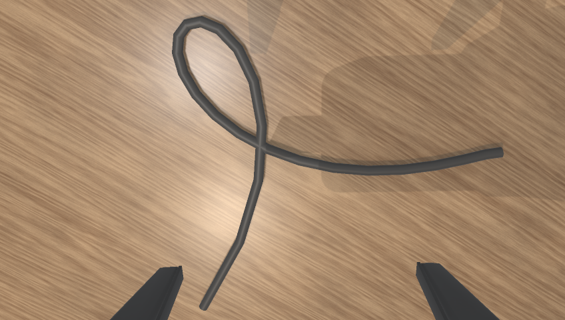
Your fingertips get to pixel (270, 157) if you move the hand 1.5 cm left, 0.0 cm up and 11.1 cm forward.
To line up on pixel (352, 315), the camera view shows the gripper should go down.
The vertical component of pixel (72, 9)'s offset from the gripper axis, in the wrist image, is 8.1 cm up.
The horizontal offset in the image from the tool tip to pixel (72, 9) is 11.8 cm left.
